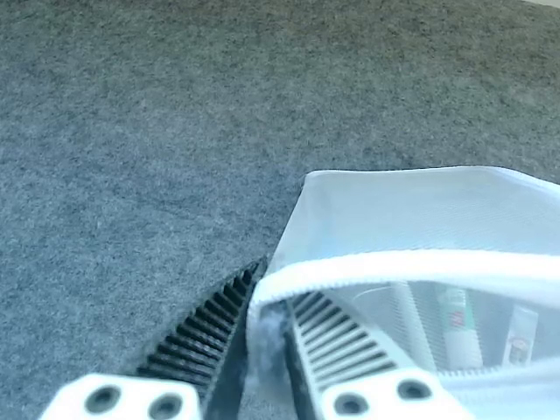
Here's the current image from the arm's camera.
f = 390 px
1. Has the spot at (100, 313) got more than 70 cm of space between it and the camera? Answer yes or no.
no
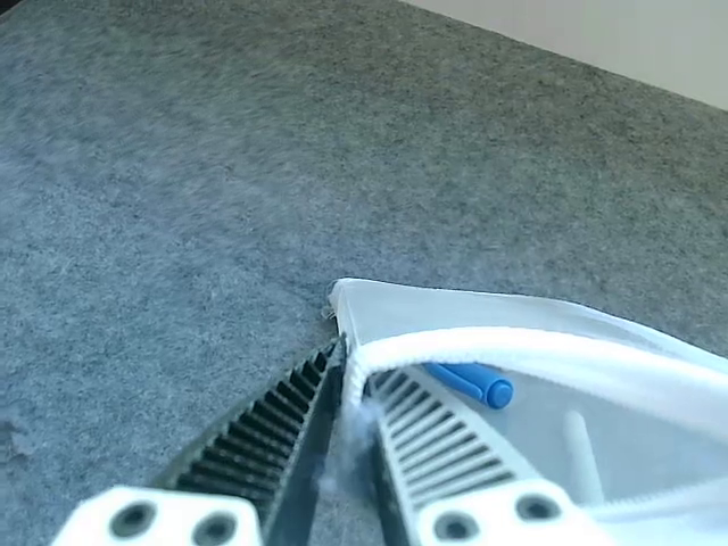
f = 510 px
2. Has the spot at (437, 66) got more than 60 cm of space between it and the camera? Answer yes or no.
no
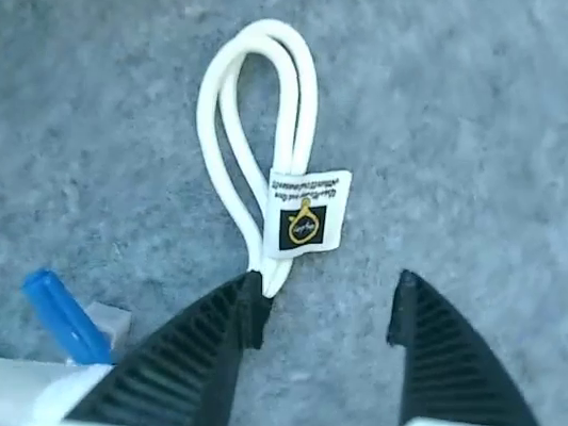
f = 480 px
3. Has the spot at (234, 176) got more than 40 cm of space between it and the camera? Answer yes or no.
no
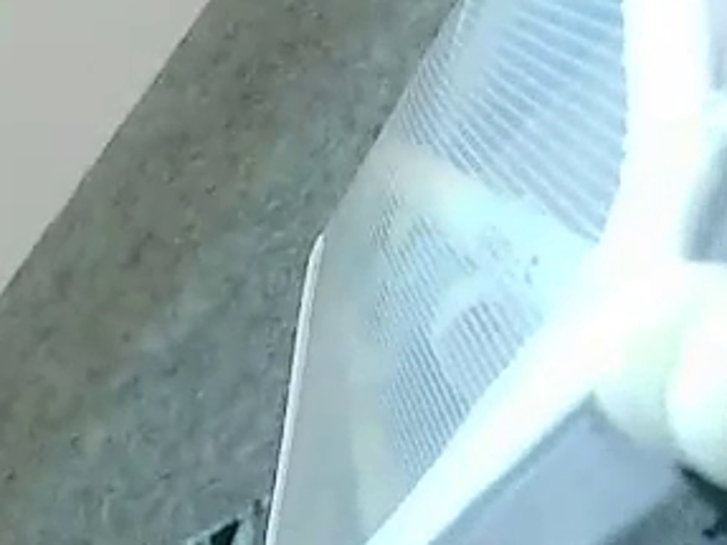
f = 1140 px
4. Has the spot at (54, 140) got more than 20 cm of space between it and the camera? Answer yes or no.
yes
